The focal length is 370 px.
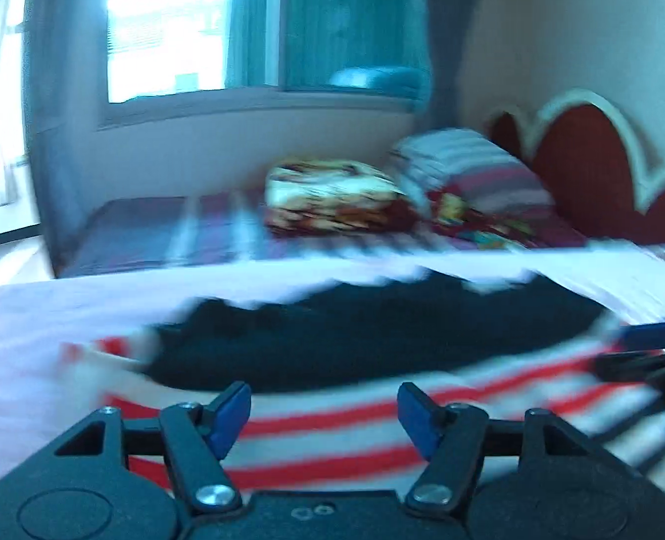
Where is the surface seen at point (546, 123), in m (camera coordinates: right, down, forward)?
(0.969, -0.688, 1.376)

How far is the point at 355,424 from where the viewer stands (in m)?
0.195

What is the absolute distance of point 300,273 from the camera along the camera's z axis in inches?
14.39

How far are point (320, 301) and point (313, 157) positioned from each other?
4.841 feet

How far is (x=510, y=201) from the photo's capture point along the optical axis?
1222mm

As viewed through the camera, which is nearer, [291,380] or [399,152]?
[291,380]

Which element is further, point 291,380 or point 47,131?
point 47,131

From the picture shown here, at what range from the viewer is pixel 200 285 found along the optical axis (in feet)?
1.128

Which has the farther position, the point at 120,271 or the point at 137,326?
the point at 120,271

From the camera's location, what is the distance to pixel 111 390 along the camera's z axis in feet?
0.654

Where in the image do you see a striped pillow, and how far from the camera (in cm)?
[473, 174], 124.9 cm

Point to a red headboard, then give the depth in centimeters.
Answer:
(591, 163), 118.0 centimeters

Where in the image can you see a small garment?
(334,426)

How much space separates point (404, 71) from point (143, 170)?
4.702 ft

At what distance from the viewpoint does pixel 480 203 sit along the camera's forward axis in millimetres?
1230

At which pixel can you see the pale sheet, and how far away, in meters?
(13, 322), 0.262 meters

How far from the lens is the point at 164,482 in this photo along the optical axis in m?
0.142

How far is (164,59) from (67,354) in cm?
177.7

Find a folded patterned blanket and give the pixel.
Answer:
[334,198]

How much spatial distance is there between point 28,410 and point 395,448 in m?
0.238

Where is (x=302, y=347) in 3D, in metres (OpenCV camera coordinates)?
(-0.022, 0.055, 0.259)

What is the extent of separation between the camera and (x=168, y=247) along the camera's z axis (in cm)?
108.4
